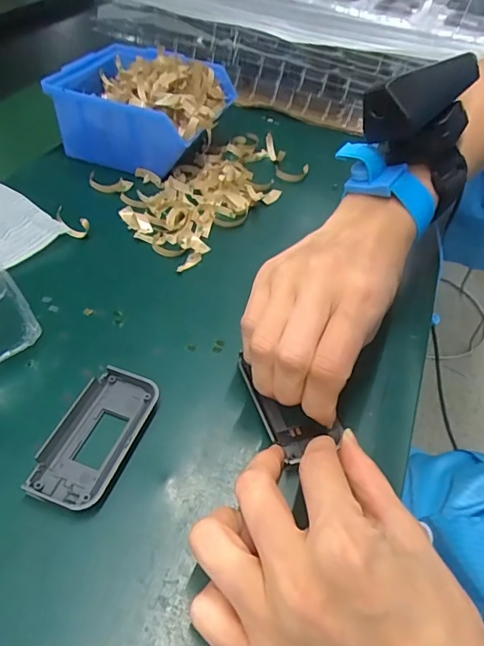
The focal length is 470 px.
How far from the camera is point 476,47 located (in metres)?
0.412

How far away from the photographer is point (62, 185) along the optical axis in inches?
15.70

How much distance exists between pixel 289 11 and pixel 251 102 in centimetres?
9.9

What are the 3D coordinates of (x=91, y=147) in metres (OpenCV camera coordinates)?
(-0.133, -0.155, 0.414)

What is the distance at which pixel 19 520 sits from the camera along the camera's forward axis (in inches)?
8.24

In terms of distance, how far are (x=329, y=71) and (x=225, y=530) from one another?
484mm

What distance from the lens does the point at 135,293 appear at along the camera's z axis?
0.319 m

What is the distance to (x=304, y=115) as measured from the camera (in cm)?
53.7

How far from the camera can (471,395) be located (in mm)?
1178

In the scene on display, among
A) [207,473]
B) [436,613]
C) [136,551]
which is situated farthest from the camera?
[207,473]

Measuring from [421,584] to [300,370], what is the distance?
0.305 ft

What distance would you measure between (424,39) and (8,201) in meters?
0.391

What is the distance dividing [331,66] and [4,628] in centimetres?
53.2

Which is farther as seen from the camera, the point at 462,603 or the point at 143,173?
the point at 143,173

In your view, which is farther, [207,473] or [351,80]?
[351,80]

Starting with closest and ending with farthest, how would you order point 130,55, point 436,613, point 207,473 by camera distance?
point 436,613 < point 207,473 < point 130,55

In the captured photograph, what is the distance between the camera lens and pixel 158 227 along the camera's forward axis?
0.365 meters

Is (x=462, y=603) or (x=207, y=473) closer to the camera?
(x=462, y=603)

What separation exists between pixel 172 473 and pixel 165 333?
94mm

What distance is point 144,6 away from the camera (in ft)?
1.745

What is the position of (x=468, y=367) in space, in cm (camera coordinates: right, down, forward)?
(59.5, 11.6, 123.3)

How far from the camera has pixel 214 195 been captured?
400 mm

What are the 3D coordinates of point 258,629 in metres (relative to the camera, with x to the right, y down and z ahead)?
(0.006, 0.107, 0.165)
